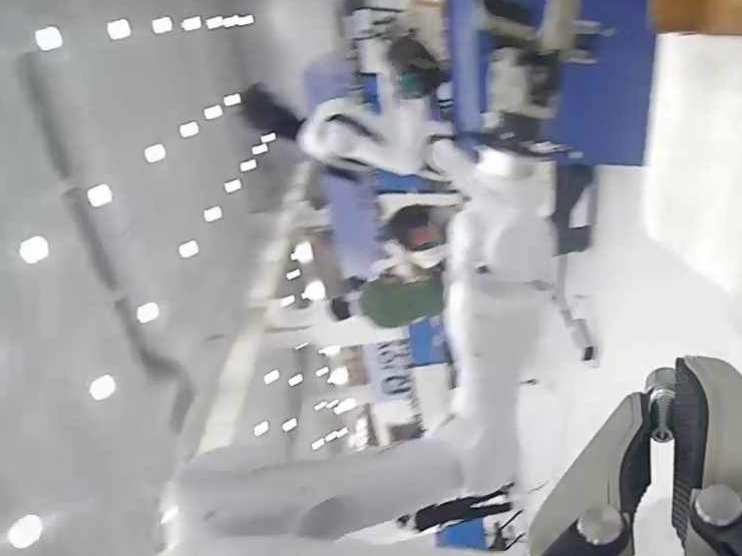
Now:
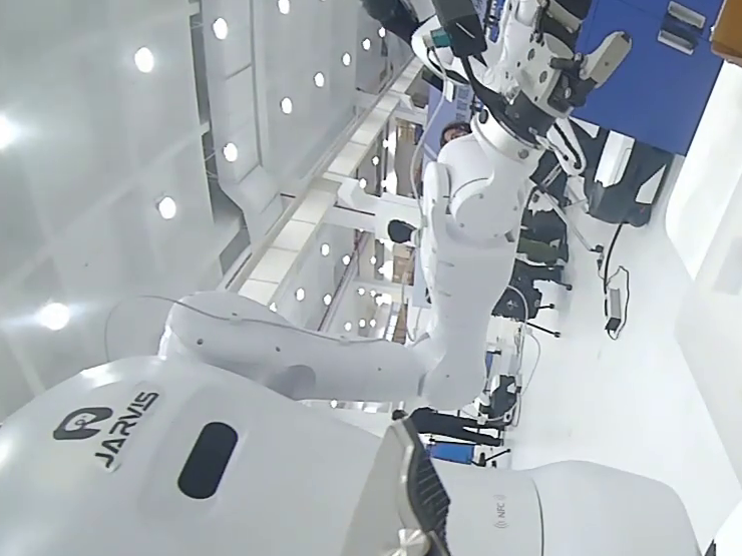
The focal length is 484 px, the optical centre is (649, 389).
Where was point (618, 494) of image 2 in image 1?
hidden
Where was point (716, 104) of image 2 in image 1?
[668, 91]
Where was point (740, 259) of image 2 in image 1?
out of view
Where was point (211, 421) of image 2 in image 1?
out of view
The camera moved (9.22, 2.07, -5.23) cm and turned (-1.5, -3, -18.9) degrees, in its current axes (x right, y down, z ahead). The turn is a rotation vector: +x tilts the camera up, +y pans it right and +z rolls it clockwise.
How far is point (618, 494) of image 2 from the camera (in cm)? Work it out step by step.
In image 1: hidden, so can't triangulate
Depth by eye ≈ 54.4 cm
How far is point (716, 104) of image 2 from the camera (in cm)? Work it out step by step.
In image 1: (668, 91)
Lens distortion: small
With the camera's turn undone = (668, 91) rotated by (1.5, 3, 18.9) degrees = (794, 98)
Shift in x = 794 − 716 = 78 px
Pixels from centre = 794 − 649 = 145 px
Depth = (focal length × move right − pixels from centre × move ahead) ÷ shift = (484 × 9.22 − 145 × (-5.23)) ÷ 78 = (4462.48 − (-758.35)) ÷ 78 = 5220.83 ÷ 78 = 66.9 cm
